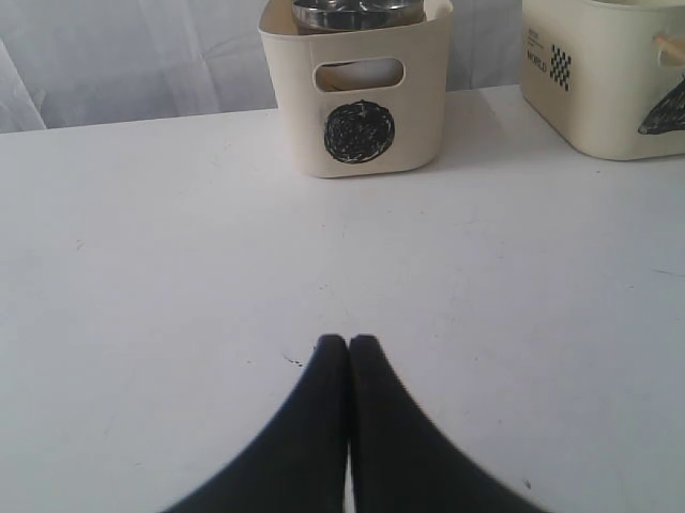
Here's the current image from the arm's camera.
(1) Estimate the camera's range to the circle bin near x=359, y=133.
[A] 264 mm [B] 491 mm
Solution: B
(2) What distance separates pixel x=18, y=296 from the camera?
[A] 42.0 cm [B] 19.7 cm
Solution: A
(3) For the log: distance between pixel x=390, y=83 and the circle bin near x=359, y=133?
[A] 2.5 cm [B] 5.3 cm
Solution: B
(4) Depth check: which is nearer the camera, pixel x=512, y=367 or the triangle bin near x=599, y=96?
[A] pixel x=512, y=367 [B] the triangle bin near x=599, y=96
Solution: A
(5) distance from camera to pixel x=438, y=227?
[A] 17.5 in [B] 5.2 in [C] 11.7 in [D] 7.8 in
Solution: A
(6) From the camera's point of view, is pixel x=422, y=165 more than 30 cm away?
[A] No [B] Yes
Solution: B
